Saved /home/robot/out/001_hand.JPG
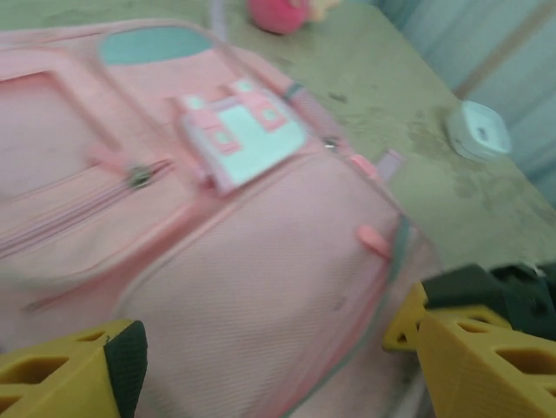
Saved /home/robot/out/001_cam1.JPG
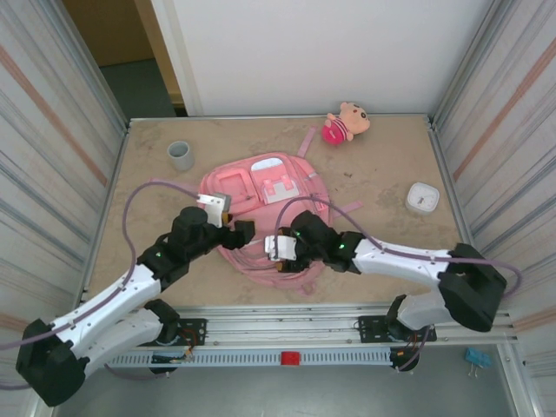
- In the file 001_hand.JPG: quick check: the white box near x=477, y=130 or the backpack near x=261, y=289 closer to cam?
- The nearer one is the backpack.
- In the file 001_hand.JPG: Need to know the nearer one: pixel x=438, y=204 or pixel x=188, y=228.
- Pixel x=188, y=228 is closer to the camera.
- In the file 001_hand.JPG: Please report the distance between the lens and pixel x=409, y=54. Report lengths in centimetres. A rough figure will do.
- Its depth is about 69 cm.
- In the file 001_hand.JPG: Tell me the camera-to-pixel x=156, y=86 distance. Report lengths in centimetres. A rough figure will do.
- The camera is 25 cm from pixel x=156, y=86.
